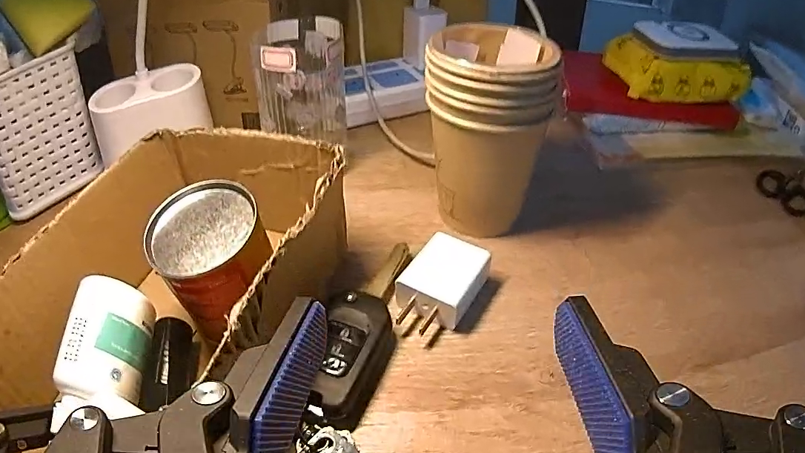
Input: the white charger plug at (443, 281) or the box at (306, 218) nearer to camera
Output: The box is in front.
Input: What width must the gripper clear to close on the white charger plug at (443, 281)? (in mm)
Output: Somewhere near 39 millimeters.
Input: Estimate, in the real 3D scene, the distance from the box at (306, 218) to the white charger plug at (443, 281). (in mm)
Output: Roughly 76 millimeters in a straight line.
